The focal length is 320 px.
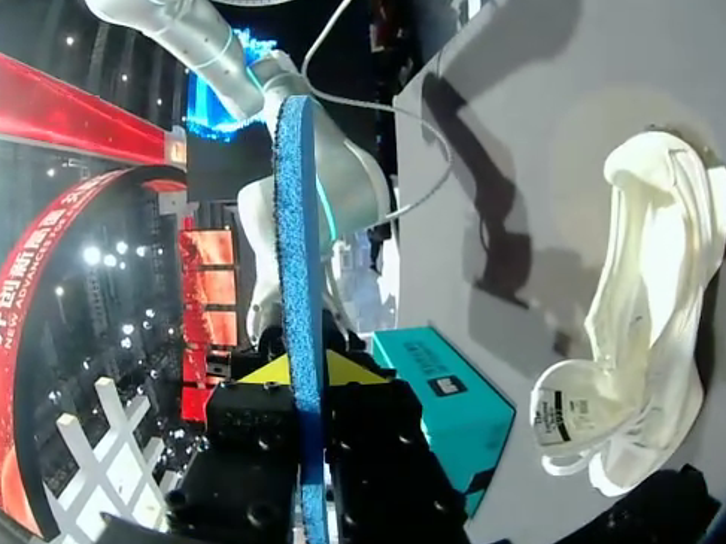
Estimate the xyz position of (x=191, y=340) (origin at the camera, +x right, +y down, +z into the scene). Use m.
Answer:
(-3.820, 1.656, 6.309)

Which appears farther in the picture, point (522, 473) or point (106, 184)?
point (106, 184)

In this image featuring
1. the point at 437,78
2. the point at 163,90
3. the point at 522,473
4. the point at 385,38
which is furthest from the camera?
the point at 163,90

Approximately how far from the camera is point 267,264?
0.357 meters

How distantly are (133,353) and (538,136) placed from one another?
23.282ft

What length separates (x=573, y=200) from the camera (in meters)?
0.289

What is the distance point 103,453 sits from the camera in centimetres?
281.3

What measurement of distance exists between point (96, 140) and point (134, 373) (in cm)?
460.9

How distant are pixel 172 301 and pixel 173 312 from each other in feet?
0.818

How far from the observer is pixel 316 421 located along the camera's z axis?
7.6 cm

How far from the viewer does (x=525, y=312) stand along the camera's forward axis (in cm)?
39.3

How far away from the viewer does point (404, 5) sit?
7.269 ft

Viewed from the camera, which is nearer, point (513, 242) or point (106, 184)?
point (513, 242)

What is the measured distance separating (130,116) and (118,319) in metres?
3.928

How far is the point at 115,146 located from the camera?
3.895m

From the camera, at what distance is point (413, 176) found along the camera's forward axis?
0.793 metres

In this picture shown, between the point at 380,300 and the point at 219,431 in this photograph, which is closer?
the point at 219,431

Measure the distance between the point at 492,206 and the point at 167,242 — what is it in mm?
7221

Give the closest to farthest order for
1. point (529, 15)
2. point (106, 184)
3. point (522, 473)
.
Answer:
point (529, 15)
point (522, 473)
point (106, 184)

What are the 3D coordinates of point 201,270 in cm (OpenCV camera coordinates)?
(-340.0, 2.7, 610.4)

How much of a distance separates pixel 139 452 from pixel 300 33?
6660 millimetres

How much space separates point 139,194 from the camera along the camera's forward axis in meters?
5.394

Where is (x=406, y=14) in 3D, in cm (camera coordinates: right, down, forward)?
(49.6, -240.3, 223.8)
